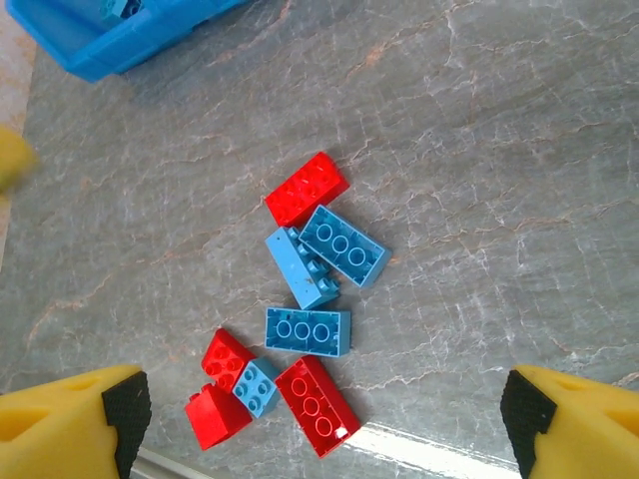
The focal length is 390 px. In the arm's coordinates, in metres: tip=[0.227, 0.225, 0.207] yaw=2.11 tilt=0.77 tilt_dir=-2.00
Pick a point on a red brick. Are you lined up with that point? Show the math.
Red brick: at (308, 190)
Where the gripper would land if lowered vertically: (463, 328)
Error right in the image ≈ -0.107 m
Error up in the image ≈ 0.104 m
Image right, in the arm's axes = (cos(yaw), sin(yaw)) = (cos(2.11), sin(2.11)) = (-0.513, 0.858)
Image up, in the arm's axes = (-sin(yaw), cos(yaw)) = (-0.858, -0.513)
Move = error right × image right + error up × image up = -0.107 × (-0.513, 0.858) + 0.104 × (-0.858, -0.513) = (-0.034, -0.145) m
Target = tip + move = (0.227, 0.225) + (-0.034, -0.145) = (0.193, 0.080) m
Length of the move = √((-0.034)² + (-0.145)²) = 0.149 m
Lined up (within 0.02 m)? 0.149 ≥ 0.02, so no
